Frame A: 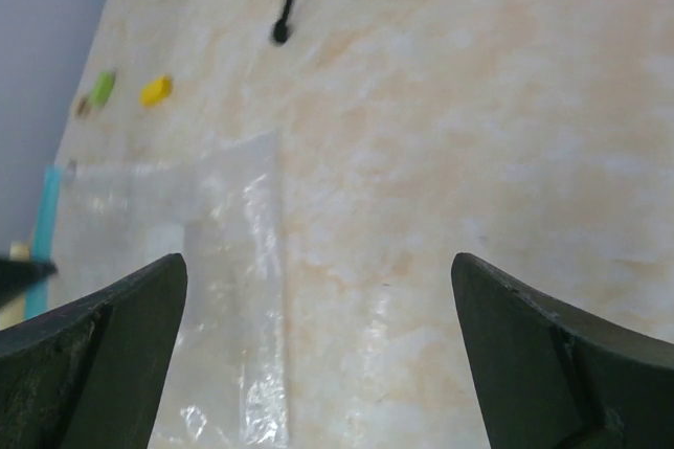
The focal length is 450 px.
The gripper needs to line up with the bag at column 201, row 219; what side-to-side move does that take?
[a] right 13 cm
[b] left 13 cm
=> [b] left 13 cm
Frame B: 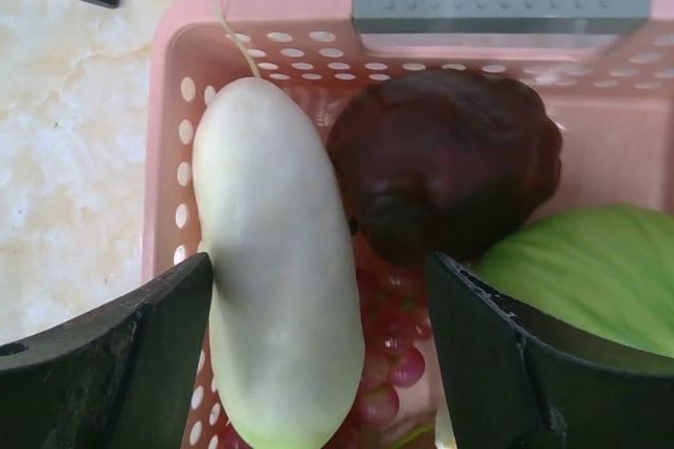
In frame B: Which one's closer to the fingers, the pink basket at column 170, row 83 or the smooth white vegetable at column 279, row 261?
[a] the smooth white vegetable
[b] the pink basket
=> [a] the smooth white vegetable
